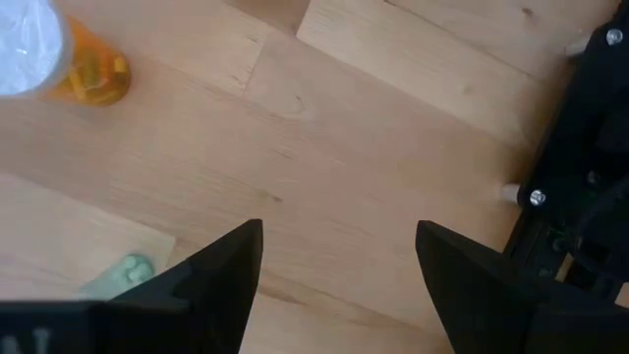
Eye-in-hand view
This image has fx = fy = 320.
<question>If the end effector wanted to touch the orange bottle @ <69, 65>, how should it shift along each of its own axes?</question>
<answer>Left by 10.8 cm, up by 5.3 cm, forward by 3.7 cm.</answer>
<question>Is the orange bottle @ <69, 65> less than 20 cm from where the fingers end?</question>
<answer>Yes.</answer>
